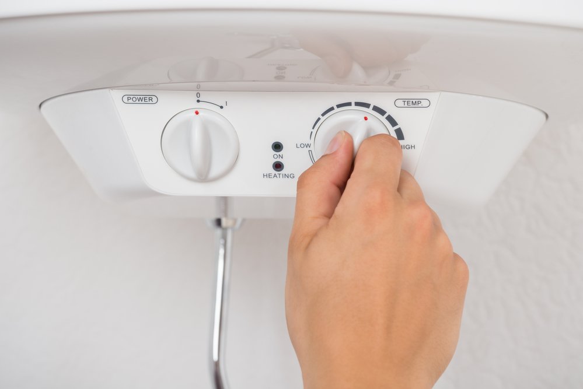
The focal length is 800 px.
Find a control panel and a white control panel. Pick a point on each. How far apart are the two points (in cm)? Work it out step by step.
Control panel: at (257, 136), depth ~ 44.4 cm
White control panel: at (279, 142), depth ~ 44.5 cm
Difference across the image ~ 1.3 cm
Depth difference = 44.5 - 44.4 = 0.1 cm
Straight-line distance = sqrt(difference across the image**2 + depth difference**2) = sqrt(1.3**2 + 0.1**2) = 1.3 cm
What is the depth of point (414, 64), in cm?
39.4
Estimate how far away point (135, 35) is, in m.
0.369
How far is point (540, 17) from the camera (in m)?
0.363
